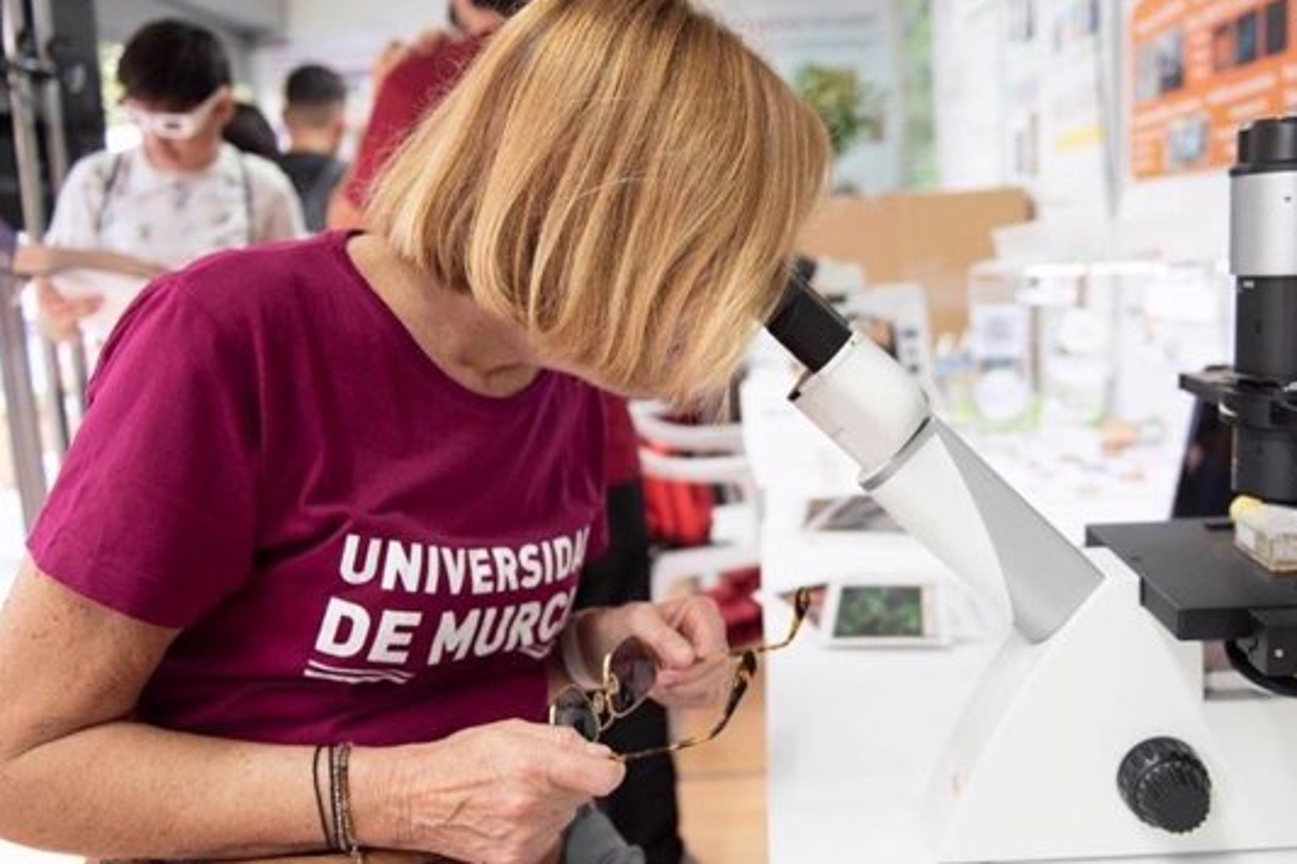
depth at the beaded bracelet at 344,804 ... 760 mm
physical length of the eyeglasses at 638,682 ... 146 mm
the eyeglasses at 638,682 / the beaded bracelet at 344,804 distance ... 209 mm
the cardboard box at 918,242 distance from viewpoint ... 2429 mm
